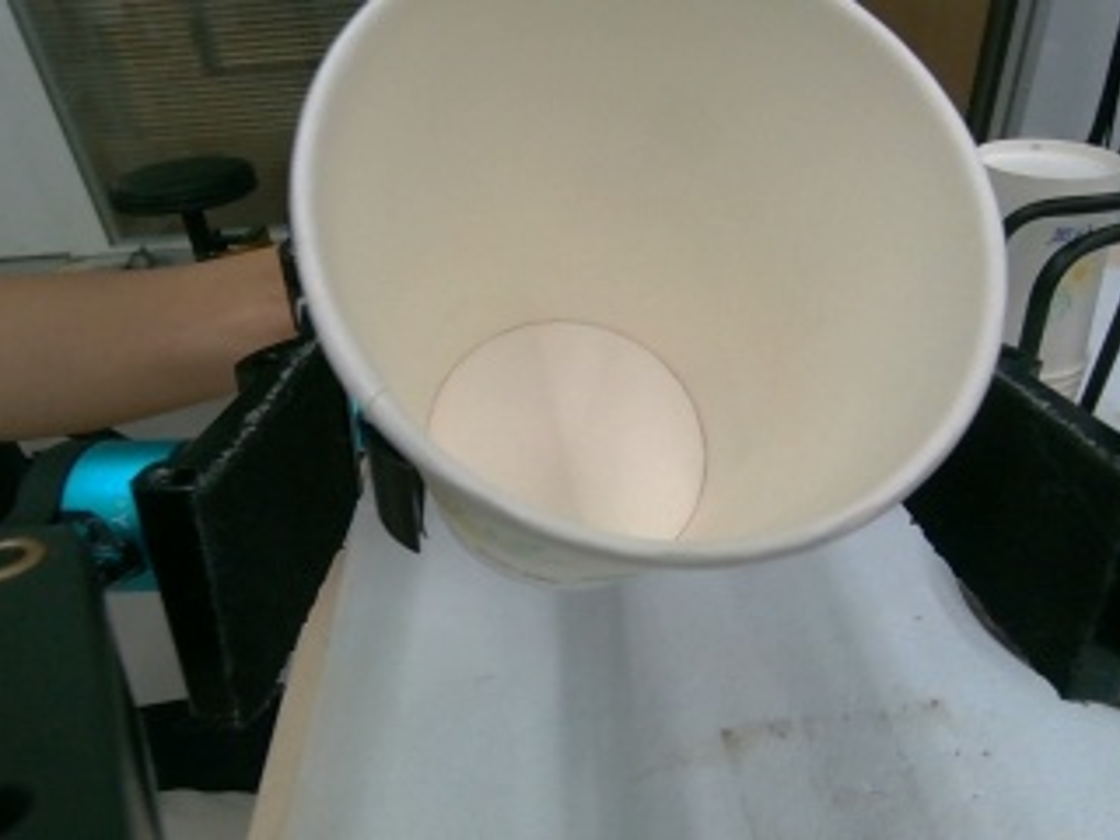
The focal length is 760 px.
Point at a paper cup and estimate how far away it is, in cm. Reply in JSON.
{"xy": [645, 218], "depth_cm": 11.8}
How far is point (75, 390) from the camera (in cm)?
34.5
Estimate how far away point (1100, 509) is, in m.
0.067
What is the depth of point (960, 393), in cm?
7.5
